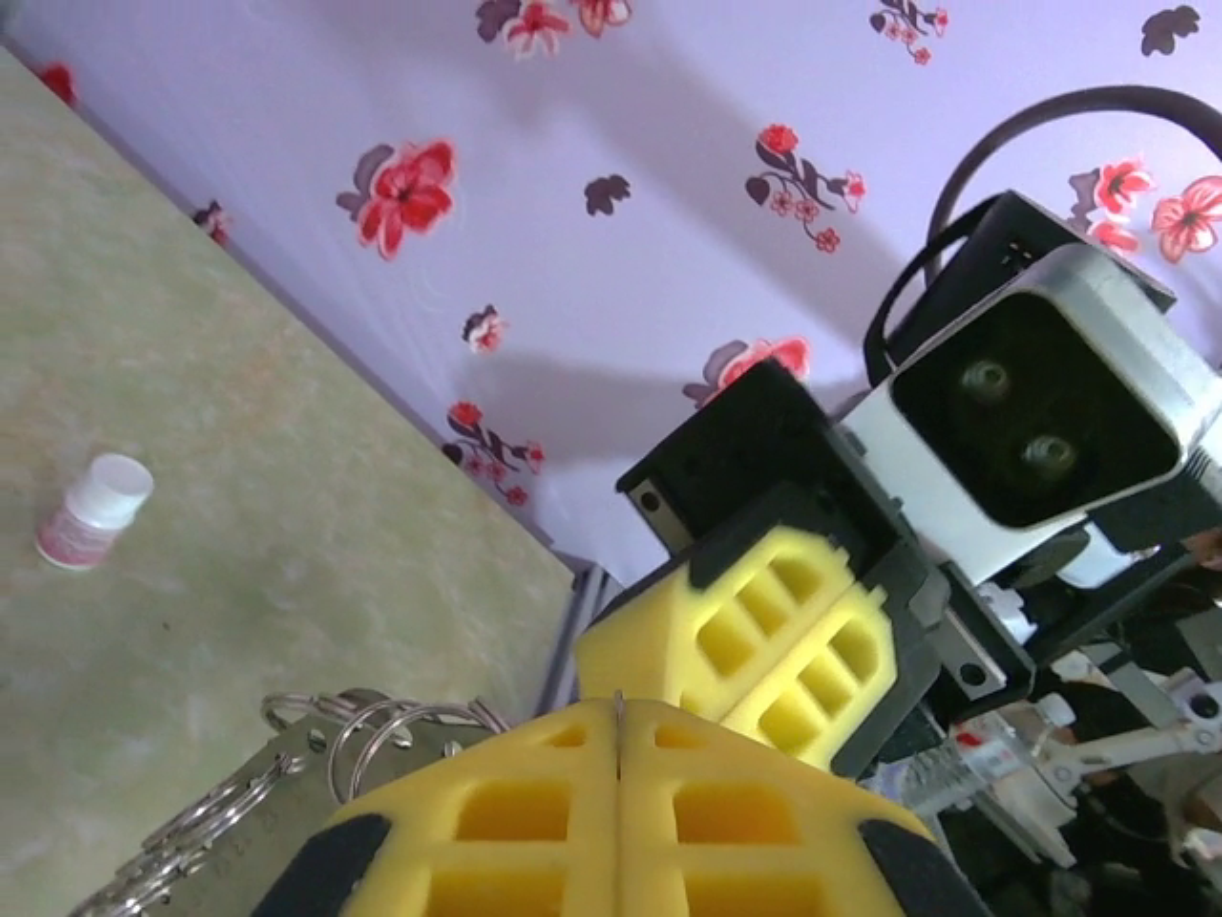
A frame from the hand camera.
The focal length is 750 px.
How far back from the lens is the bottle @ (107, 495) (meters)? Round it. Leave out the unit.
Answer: 0.32
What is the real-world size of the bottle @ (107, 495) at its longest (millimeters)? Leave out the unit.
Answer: 57
